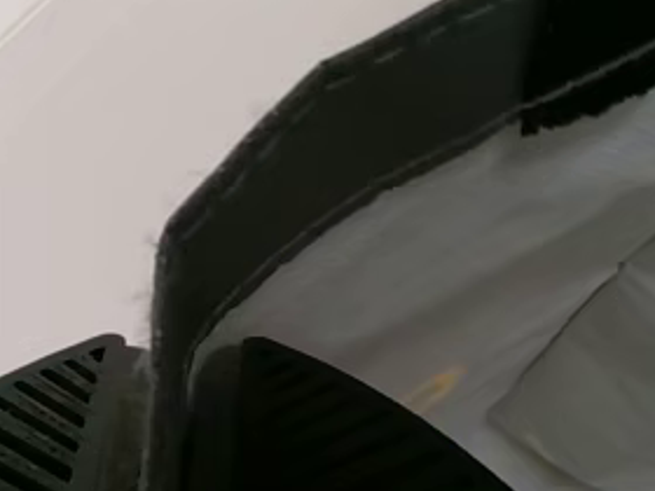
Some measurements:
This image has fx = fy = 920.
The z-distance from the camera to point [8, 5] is 16 in.
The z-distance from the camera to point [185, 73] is 17 in.
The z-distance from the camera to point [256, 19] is 16 in.
